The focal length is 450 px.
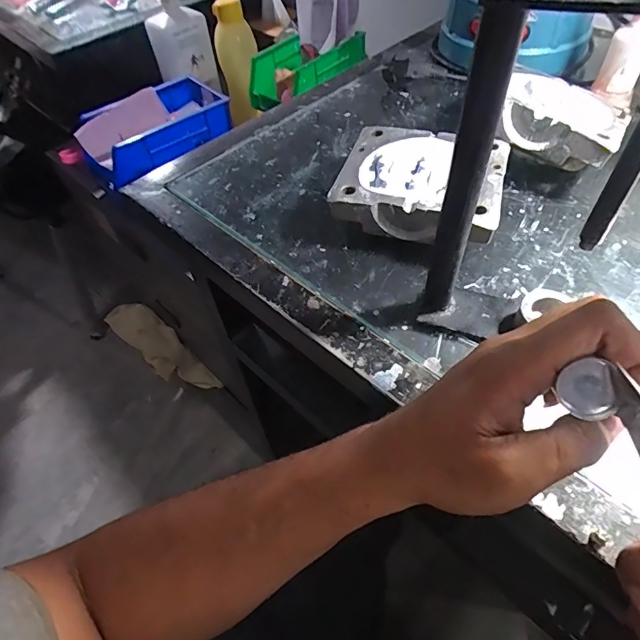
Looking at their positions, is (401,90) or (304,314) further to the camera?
(401,90)

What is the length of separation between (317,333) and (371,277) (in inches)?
2.53

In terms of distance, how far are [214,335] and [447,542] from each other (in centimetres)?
61.0

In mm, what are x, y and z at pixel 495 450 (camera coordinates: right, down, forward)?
(73, 54, 187)

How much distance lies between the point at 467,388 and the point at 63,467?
124.8cm

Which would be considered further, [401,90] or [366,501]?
[401,90]

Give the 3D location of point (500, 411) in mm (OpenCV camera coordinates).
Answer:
(76, 39, 190)

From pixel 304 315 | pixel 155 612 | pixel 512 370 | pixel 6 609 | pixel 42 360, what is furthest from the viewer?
pixel 42 360

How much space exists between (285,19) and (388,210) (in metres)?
0.699

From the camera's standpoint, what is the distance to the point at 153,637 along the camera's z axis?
0.264m

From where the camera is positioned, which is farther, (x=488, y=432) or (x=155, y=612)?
(x=155, y=612)

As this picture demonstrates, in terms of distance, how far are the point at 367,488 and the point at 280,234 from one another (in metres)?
0.226

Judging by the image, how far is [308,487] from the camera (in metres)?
0.247

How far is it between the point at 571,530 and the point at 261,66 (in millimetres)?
664

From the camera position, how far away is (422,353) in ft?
0.992

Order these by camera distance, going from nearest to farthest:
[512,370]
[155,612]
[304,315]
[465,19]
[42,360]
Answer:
[512,370]
[155,612]
[304,315]
[465,19]
[42,360]

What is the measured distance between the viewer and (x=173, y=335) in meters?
0.972

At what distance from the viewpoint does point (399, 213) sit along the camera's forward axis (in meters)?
0.337

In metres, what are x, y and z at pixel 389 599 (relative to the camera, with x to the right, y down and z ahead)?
(0.126, 0.510, 0.816)

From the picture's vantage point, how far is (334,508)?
0.783ft

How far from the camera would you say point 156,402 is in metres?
1.165

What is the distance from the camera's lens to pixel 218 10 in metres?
0.653

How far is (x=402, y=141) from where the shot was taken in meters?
0.383
